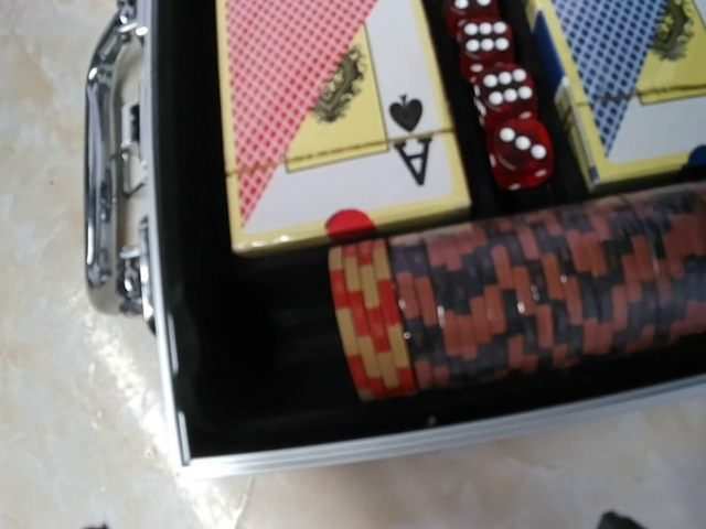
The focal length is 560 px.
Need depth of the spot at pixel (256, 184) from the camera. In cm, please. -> 15.4 centimetres
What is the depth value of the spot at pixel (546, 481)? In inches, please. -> 5.8 inches
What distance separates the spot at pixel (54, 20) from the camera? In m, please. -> 0.219 metres
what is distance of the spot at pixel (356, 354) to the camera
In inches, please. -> 4.8 inches
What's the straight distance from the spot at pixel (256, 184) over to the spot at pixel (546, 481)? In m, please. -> 0.116 metres
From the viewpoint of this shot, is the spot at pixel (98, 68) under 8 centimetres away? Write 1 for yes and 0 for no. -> 0
